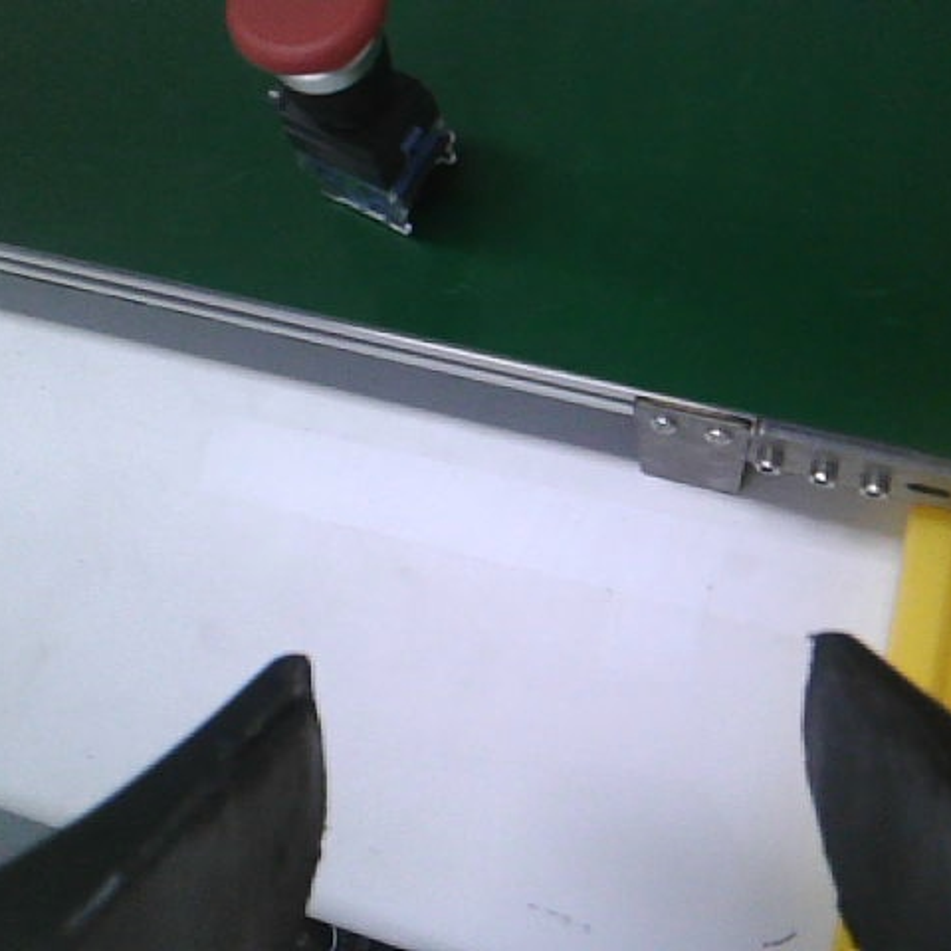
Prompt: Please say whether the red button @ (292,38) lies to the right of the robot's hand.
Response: No

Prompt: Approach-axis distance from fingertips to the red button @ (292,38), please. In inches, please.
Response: 5.5in

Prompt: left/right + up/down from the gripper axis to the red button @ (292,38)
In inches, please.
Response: Left by 2.4in, then up by 3.2in

